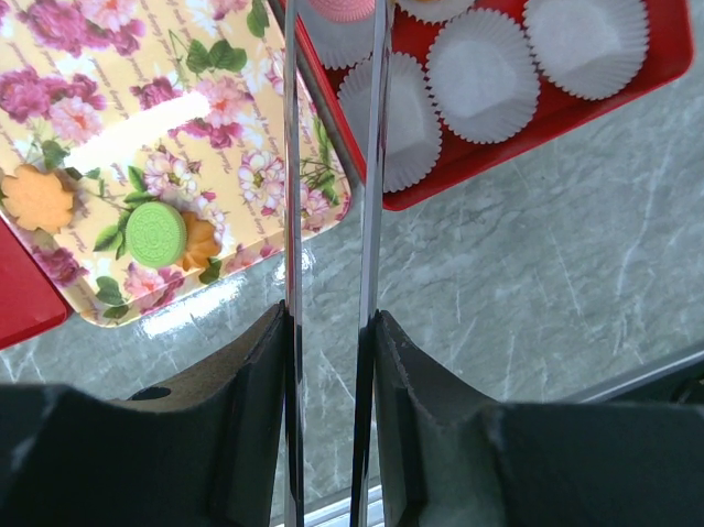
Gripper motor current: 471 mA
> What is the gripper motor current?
The gripper motor current is 471 mA.
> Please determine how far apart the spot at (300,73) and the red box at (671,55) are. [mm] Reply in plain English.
The real-world distance between the spot at (300,73) and the red box at (671,55) is approximately 221 mm.
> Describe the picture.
A gripper points down over a grey marbled surface with a floral tray holding a green disc and orange shapes, next to a red container with white paper cups.
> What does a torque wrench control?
How tightly a fastener is turned
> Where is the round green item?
On the floral tray
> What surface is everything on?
A grey marble-look surface
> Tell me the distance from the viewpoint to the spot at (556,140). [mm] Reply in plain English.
The spot at (556,140) sits 314 mm from the camera.
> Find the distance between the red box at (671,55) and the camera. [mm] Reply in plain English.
The depth of the red box at (671,55) is 253 mm.
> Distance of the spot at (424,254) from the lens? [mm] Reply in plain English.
The spot at (424,254) is at a depth of 333 mm.
